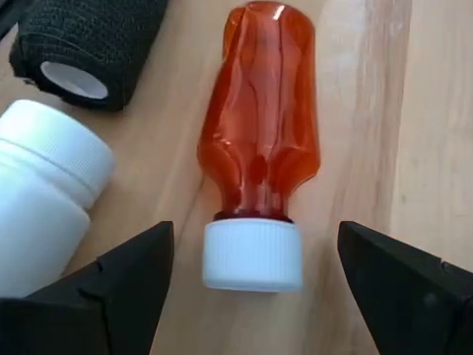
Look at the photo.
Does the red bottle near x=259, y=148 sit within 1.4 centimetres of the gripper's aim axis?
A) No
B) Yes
A) No
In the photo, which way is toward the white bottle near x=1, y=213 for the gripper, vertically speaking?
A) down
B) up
B) up
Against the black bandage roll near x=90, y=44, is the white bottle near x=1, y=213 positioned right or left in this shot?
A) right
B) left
B) left
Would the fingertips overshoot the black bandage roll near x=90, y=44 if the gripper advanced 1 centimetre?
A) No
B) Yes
A) No
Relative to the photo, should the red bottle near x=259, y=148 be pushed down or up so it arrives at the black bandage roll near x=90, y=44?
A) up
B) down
A) up
